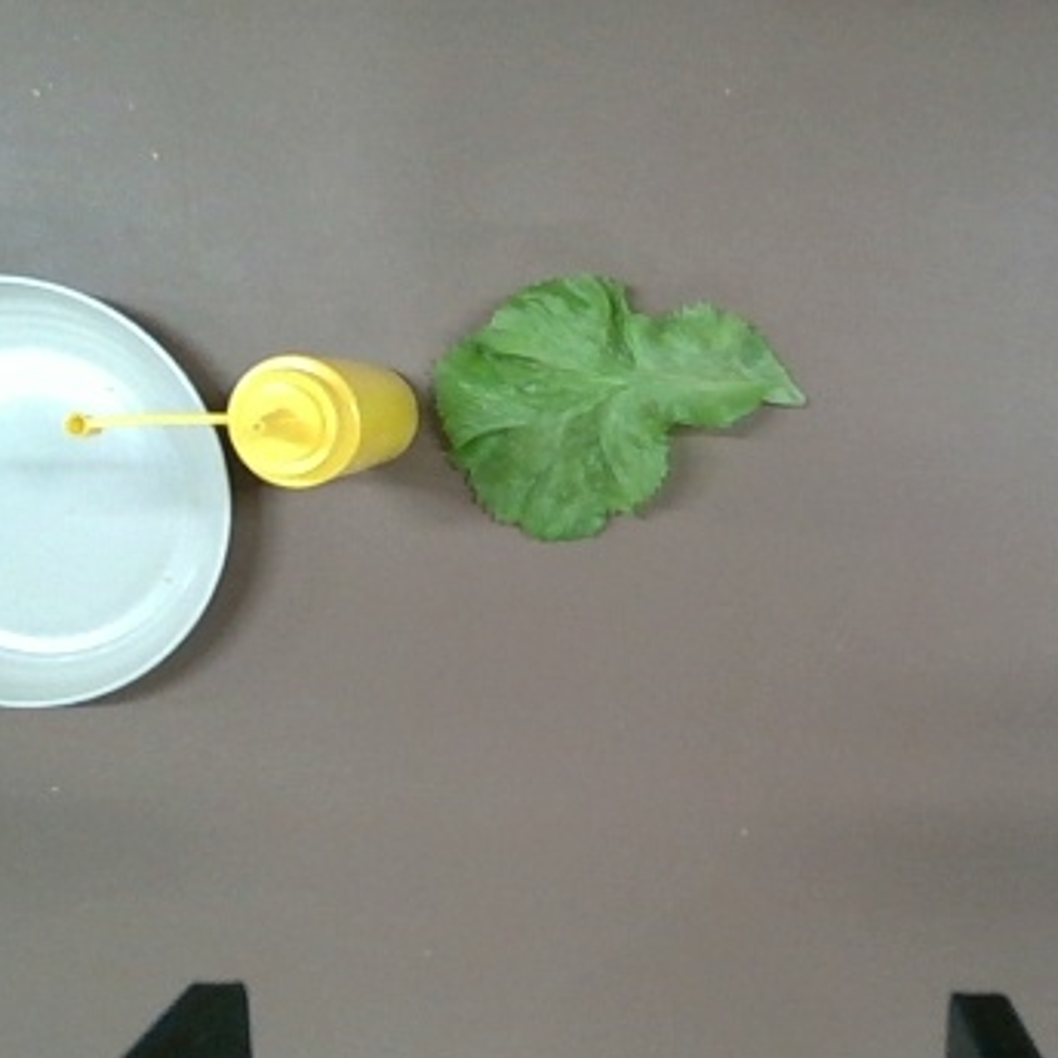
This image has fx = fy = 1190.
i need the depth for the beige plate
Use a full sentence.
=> The distance between the lens and the beige plate is 56.0 cm.
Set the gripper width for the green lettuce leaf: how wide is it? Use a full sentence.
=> From the image, the width of the green lettuce leaf is estimated at 14.3 cm.
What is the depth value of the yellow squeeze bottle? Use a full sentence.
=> The camera is separated from the yellow squeeze bottle by 42.1 cm.
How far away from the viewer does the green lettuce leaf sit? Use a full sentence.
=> The camera sees the green lettuce leaf at a depth of 55.6 cm.
